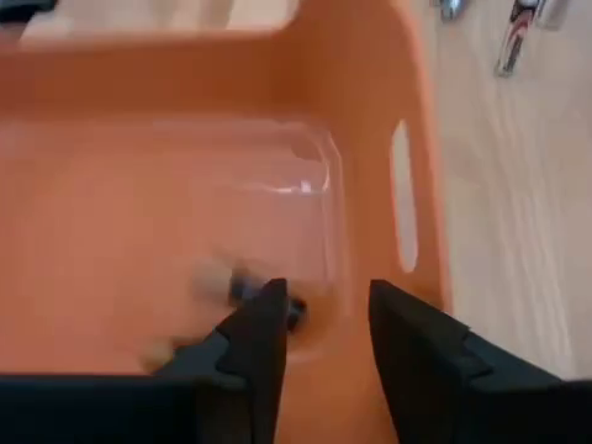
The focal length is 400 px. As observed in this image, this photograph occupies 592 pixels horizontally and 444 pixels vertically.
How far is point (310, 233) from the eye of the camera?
188 millimetres

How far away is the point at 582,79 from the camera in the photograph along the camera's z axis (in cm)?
20.7

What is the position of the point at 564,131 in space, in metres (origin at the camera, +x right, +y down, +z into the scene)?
(0.131, -0.044, 0.196)

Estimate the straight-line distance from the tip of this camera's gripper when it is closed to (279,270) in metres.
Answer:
0.077

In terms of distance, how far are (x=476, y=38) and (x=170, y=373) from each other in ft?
0.823

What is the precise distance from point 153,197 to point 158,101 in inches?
1.94

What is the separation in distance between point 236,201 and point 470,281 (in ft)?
0.370

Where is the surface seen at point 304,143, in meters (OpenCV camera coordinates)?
(0.004, -0.039, 0.202)

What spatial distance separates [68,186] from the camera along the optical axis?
0.682 feet

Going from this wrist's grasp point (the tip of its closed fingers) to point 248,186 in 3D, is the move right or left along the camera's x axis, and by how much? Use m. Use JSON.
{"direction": "left", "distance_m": 0.033}

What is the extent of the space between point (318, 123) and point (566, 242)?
12.2 centimetres

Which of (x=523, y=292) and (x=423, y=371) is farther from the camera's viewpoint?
(x=523, y=292)

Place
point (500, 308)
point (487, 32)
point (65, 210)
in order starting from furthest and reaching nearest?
point (487, 32), point (65, 210), point (500, 308)

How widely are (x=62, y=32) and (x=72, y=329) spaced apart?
0.832 feet

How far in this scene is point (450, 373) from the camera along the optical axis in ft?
0.206

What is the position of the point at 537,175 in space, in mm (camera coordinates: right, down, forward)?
(113, -22, 188)

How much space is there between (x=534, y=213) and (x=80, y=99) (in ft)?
0.747

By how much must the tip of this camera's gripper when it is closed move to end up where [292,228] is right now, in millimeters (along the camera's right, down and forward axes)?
(-11, -16, 81)

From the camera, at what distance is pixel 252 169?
7.94 inches

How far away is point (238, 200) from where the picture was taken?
197mm

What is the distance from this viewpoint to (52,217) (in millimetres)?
204

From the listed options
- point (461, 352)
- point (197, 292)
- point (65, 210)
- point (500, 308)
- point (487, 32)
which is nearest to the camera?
point (461, 352)

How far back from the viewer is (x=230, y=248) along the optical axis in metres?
0.190

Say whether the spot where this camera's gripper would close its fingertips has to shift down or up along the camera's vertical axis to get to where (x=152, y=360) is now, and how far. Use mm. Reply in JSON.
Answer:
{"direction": "down", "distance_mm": 41}

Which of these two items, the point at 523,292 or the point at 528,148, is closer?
the point at 523,292

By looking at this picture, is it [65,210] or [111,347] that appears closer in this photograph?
[111,347]

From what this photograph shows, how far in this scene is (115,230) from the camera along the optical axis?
199 mm
